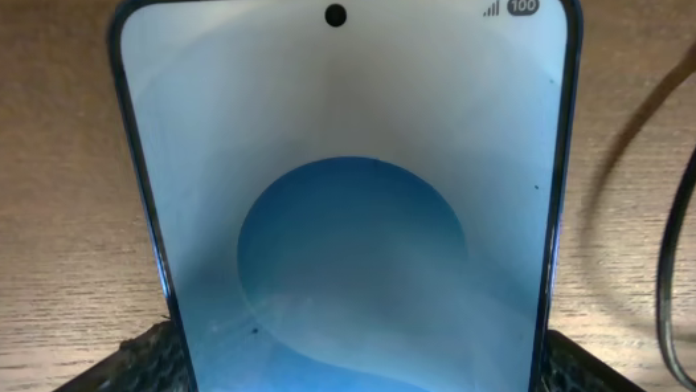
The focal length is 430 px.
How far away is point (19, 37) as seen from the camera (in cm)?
15.3

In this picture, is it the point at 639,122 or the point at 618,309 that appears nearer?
the point at 639,122

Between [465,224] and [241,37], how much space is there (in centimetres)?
4.9

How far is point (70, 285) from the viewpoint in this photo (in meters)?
0.18

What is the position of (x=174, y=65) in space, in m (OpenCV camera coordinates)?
(-0.028, -0.021, 0.072)

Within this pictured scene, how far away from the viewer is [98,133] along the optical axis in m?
0.16

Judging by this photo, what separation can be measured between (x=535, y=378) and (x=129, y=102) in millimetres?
93

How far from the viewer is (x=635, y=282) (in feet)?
0.56

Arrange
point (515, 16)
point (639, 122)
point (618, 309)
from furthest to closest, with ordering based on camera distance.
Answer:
point (618, 309), point (639, 122), point (515, 16)

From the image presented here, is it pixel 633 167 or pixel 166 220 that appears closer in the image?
pixel 166 220

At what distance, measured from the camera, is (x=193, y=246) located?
3.26 inches

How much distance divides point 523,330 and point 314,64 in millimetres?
64

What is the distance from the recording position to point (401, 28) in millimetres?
66

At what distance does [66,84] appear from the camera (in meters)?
0.16

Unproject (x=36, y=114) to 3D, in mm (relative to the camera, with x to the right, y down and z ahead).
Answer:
(-114, -30, 162)

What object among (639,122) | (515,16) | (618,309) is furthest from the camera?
(618,309)

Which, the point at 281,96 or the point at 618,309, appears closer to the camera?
the point at 281,96

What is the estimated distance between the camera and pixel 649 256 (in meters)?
0.17

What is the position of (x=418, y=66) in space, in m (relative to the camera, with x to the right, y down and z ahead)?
(0.011, -0.020, 0.068)

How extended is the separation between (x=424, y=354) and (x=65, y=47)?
156 mm

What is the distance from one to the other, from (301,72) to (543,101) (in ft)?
0.13

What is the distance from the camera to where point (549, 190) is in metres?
0.07

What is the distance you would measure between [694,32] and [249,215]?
162 mm
